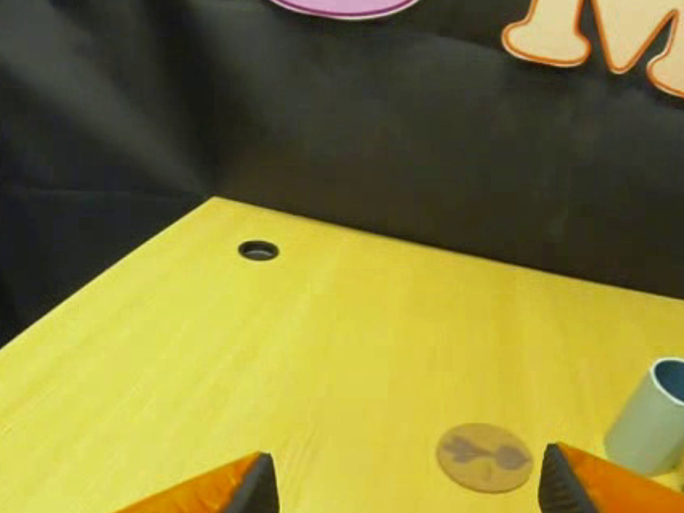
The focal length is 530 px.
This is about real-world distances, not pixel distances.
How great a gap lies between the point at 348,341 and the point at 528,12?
0.476m

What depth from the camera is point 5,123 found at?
635 mm

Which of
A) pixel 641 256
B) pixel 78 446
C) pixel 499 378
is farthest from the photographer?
pixel 641 256

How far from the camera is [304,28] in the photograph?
59.6 cm

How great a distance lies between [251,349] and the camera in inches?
17.85

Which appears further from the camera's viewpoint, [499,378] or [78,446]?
[499,378]

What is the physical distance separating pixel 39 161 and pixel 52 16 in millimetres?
242

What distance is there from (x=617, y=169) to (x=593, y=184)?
4.0cm

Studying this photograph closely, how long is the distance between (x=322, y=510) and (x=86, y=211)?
61.9cm

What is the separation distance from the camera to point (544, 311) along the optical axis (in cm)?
59.1

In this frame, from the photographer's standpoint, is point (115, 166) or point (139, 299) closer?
point (139, 299)

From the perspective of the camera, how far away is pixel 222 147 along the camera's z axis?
70.8cm

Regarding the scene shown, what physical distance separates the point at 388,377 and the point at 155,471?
0.224m

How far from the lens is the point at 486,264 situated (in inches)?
27.16

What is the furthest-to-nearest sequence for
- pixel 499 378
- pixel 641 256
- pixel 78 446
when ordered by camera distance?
pixel 641 256 > pixel 499 378 > pixel 78 446

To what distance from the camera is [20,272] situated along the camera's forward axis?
767 mm

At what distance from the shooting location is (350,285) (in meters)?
0.585

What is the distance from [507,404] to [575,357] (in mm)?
133

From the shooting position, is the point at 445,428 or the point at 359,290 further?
the point at 359,290

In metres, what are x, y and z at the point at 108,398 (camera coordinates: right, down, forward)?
(-0.186, 0.125, 0.362)

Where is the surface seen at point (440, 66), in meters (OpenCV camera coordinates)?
(0.116, -0.267, 0.587)

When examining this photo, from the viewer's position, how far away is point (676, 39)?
47.8 centimetres

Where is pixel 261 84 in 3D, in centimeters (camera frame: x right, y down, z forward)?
(-11.2, -25.6, 64.3)
